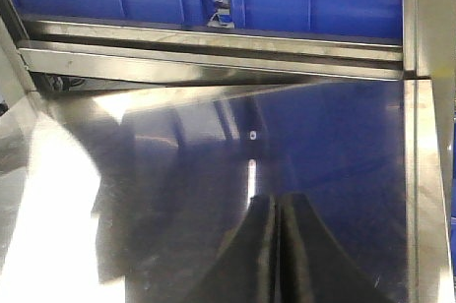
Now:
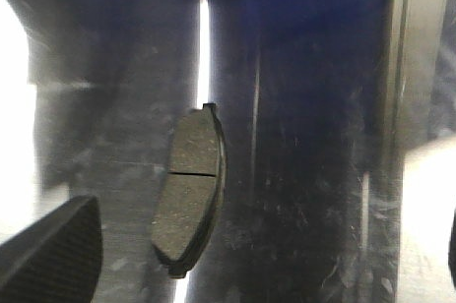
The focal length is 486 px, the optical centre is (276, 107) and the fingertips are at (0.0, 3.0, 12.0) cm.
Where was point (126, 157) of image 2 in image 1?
[182, 262]
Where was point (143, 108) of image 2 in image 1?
[198, 230]
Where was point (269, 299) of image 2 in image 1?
out of view
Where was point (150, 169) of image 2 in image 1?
[202, 270]
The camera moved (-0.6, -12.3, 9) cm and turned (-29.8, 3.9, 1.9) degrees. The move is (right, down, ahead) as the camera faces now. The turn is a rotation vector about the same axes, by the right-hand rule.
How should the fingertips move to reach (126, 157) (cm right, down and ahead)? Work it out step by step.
In image 1: (182, 262)
Lens distortion: small
With the camera's turn undone = (182, 262) rotated by (29.8, -3.9, -1.9) degrees = (150, 7)
Shift in y = 7 − 157 = -150 px
Pixels from centre = 7 − 107 = -100 px
Depth = (focal length × move down − pixels from centre × move ahead) ÷ shift = (486 × (-12.3) − (-100) × 9) ÷ (-150) = (-5977.8 − (-900)) ÷ (-150) = -5077.8 ÷ (-150) = 33.9 cm
Right of the camera = (x − centre x) × depth ÷ focal length = (126 − 276) × 33.9 ÷ 486 = -10.5 cm
Down from the camera = (y − centre y) × depth ÷ focal length = (157 − 107) × 33.9 ÷ 486 = 3.5 cm
Offset = (right, down, depth) − fingertips = (-10.5, 3.5, 33.9) − (0.0, 3.0, 12.0) = (-10.5, 0.5, 21.9) cm
Between the fingers? no
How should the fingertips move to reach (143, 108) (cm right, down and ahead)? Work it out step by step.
In image 1: (198, 230)
Lens distortion: small
With the camera's turn undone = (198, 230) rotated by (29.8, -3.9, -1.9) degrees = (162, -26)
Shift in y = -26 − 108 = -134 px
Pixels from centre = -26 − 107 = -133 px
Depth = (focal length × move down − pixels from centre × move ahead) ÷ shift = (486 × (-12.3) − (-133) × 9) ÷ (-134) = (-5977.8 − (-1197)) ÷ (-134) = -4780.8 ÷ (-134) = 35.7 cm
Right of the camera = (x − centre x) × depth ÷ focal length = (143 − 276) × 35.7 ÷ 486 = -9.8 cm
Down from the camera = (y − centre y) × depth ÷ focal length = (108 − 107) × 35.7 ÷ 486 = 0.1 cm
Offset = (right, down, depth) − fingertips = (-9.8, 0.1, 35.7) − (0.0, 3.0, 12.0) = (-9.8, -2.9, 23.7) cm
Between the fingers? no
